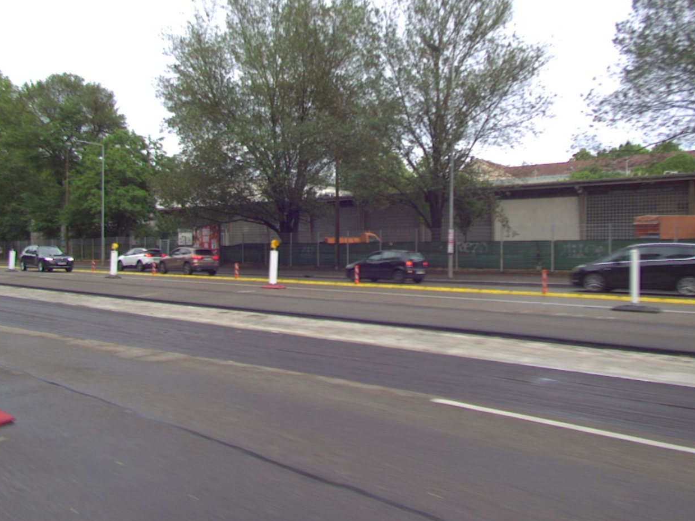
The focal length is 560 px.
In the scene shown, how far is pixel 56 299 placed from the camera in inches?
760

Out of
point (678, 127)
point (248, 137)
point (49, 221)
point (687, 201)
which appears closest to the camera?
point (678, 127)

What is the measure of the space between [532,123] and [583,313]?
57.9ft

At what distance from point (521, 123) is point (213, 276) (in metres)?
17.5

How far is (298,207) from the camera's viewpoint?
36474 mm

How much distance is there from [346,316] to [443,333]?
281 cm

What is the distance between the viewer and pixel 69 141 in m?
61.8

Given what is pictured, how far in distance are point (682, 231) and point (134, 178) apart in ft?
140

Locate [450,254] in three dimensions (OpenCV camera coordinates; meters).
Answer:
(4.81, -0.26, 26.31)

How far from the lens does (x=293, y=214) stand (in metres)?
40.1

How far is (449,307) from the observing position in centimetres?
1344

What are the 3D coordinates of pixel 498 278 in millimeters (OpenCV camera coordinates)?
(7198, 827, 26834)

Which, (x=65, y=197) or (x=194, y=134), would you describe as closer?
(x=194, y=134)

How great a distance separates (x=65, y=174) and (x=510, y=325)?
6504 cm

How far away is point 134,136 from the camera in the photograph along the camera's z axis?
5560cm

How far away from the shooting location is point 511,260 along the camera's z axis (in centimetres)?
2764

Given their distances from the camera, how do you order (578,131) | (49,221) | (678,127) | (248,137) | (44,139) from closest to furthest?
(678,127) → (578,131) → (248,137) → (44,139) → (49,221)

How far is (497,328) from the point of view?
32.9 feet

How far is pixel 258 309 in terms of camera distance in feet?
46.0

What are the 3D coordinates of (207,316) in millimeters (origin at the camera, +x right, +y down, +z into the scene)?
(-3404, 1319, 13560)

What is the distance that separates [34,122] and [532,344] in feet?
209

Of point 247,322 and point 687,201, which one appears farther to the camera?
point 687,201

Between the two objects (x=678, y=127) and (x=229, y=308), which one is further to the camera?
(x=678, y=127)
